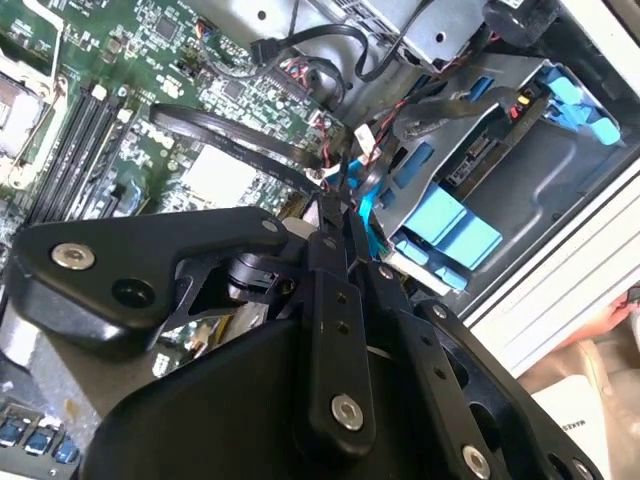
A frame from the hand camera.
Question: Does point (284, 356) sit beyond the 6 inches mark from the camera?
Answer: no

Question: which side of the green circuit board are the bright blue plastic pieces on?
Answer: the blue plastic pieces are to the right of the green circuit board.

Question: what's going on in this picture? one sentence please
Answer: a black robot gripper is reaching into an open computer case, with a green circuit board, cables and blue plastic parts in view.

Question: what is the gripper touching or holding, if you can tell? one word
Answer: unclear

